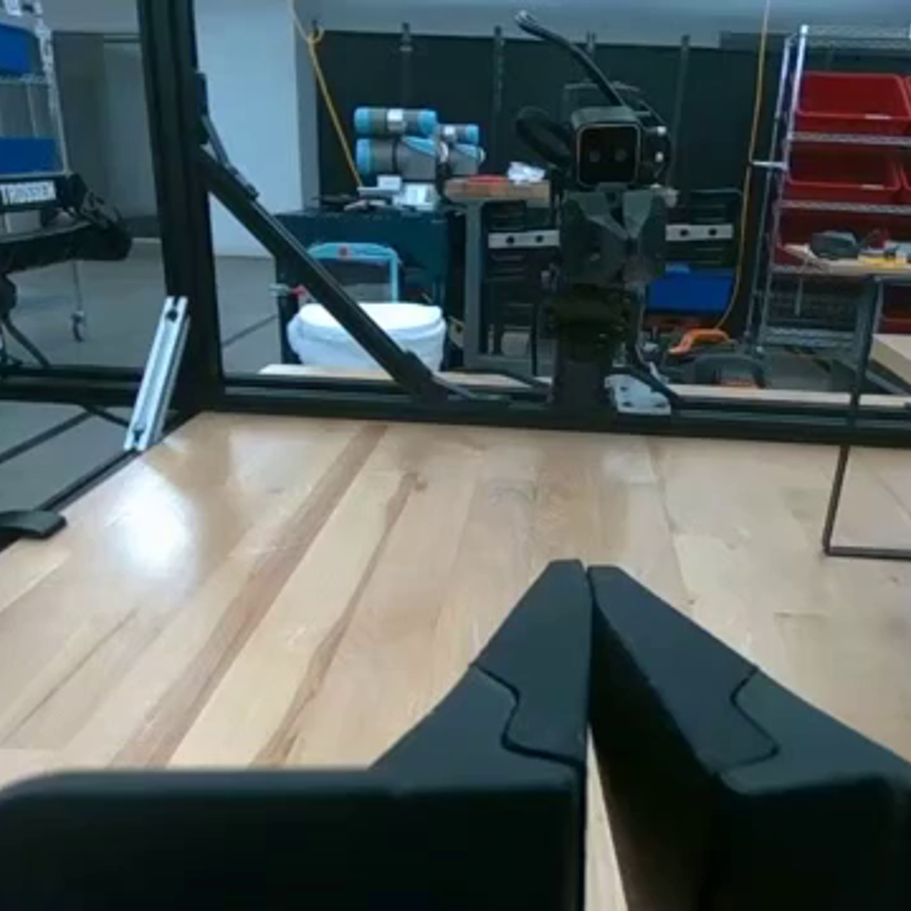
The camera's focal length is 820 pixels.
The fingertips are 191 millimetres off the work surface.
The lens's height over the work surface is 248 millimetres.
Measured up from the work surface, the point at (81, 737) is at 0 millimetres.
